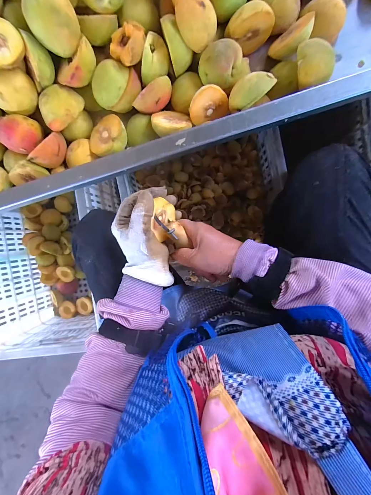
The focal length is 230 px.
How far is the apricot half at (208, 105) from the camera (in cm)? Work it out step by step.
Edges: (208, 84), (208, 121)
Actual size: about 5.3 cm
Size in pixels = 121 - 84 = 37 px
Depth = focal length * actual size / size in pixels = 230 * 5.3 / 37 = 32.9 cm
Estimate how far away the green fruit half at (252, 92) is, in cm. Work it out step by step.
Edges: (229, 111), (272, 74)
Actual size: about 7.3 cm
Size in pixels = sqrt((272 - 229)^2 + (111 - 74)^2) = 57 px
Depth = focal length * actual size / size in pixels = 230 * 7.3 / 57 = 29.5 cm
